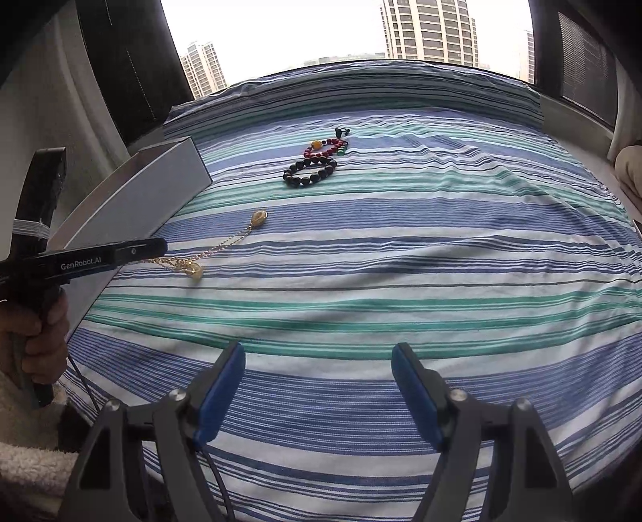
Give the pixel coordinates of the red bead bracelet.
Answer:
(326,147)

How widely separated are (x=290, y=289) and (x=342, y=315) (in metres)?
0.053

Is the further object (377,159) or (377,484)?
(377,159)

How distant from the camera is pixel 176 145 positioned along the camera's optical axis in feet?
1.006

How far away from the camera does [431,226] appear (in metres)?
0.224

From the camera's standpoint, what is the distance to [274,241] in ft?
0.830

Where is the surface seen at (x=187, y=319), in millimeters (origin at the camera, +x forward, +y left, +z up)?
(213, 126, -41)

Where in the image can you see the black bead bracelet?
(310, 172)

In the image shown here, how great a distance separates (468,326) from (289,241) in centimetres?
18.3

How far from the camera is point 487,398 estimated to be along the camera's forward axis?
12.2 cm

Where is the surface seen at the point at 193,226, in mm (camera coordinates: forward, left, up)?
(313, 176, 73)

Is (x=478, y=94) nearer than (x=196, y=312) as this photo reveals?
No

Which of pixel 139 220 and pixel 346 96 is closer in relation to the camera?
pixel 139 220

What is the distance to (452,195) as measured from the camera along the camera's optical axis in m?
0.250

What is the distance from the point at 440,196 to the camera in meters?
0.249

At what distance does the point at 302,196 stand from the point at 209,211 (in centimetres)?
14.2

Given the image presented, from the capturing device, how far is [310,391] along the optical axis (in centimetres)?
15.5

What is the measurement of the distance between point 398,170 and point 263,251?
21.0 centimetres

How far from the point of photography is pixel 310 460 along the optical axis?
0.408ft
